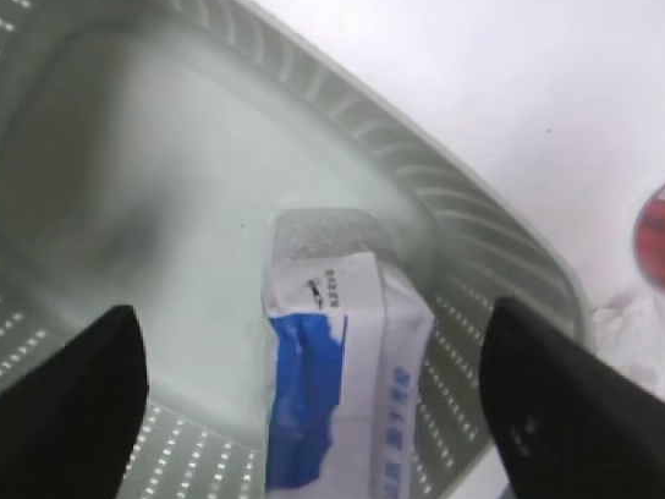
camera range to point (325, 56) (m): 0.261
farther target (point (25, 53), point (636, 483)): point (25, 53)
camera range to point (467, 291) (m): 0.263
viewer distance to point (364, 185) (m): 0.270
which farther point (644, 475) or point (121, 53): point (121, 53)
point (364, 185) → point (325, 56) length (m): 0.059
